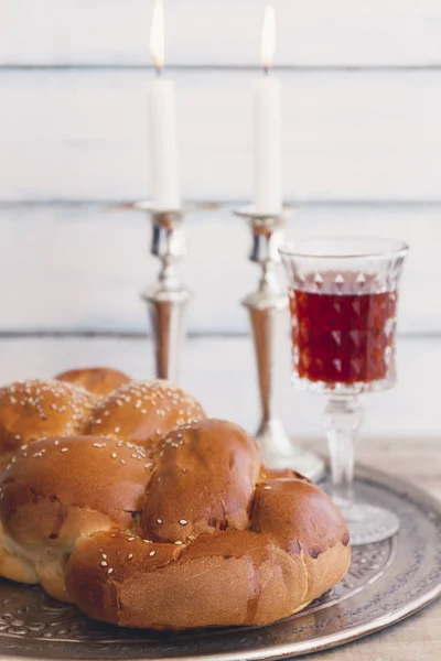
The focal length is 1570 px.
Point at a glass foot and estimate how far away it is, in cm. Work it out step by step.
Location: (368, 522)
Endpoints: (335, 504), (397, 531)
Apparent span = √((397 - 335)² + (531 - 504)²) = 68 px
True span ≈ 3.7 cm
Depth = focal length · true span / apparent span = 1570 · 3.7 / 68 = 85.4 cm
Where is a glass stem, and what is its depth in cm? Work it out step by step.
Location: (342, 444)
Endpoints: (342, 505), (343, 396)
Apparent span = √((343 - 342)² + (505 - 396)²) = 109 px
True span ≈ 6.1 cm
Depth = focal length · true span / apparent span = 1570 · 6.1 / 109 = 87.9 cm
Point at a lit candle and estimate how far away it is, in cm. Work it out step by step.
Location: (267, 129)
Endpoints: (267, 213), (269, 6)
Apparent span = √((269 - 267)² + (213 - 6)²) = 207 px
True span ≈ 12.3 cm
Depth = focal length · true span / apparent span = 1570 · 12.3 / 207 = 93.3 cm
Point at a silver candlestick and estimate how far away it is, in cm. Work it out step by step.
Location: (268, 343)
Endpoints: (253, 208), (286, 466)
Apparent span = √((286 - 253)² + (466 - 208)²) = 260 px
True span ≈ 15.8 cm
Depth = focal length · true span / apparent span = 1570 · 15.8 / 260 = 95.4 cm
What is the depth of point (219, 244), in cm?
109.9
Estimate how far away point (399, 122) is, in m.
1.08
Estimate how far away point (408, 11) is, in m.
1.07
